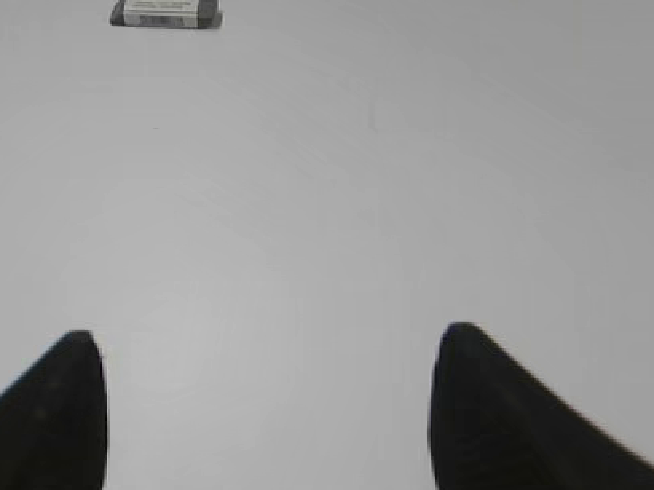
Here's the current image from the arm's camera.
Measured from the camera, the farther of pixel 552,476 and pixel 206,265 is pixel 206,265.
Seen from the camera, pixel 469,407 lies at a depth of 0.104 m.
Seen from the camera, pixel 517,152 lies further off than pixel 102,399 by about 0.288 m.
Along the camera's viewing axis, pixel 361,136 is 0.413 m out.
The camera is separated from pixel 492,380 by 0.101 m.
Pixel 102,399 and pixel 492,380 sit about 0.058 m from each other.
